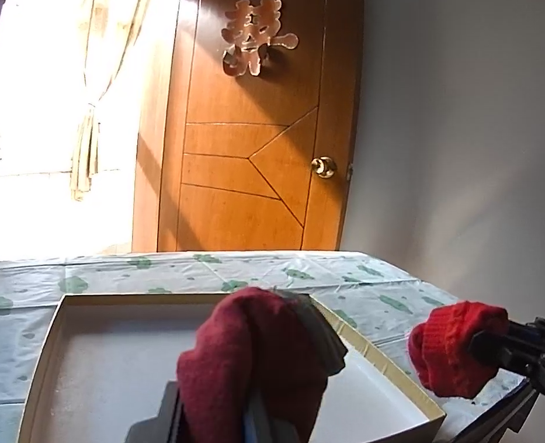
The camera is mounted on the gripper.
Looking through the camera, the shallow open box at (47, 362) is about 0.222 meters away.
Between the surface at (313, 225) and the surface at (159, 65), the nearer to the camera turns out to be the surface at (313, 225).
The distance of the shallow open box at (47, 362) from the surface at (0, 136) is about 2.641 meters.
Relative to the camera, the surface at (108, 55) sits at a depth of 2.581 meters.
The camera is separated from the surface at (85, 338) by 0.297 meters.
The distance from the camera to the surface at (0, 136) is 2.019 meters.
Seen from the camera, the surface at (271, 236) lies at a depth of 1.167 meters.
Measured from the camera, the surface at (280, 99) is 1.108 meters away.
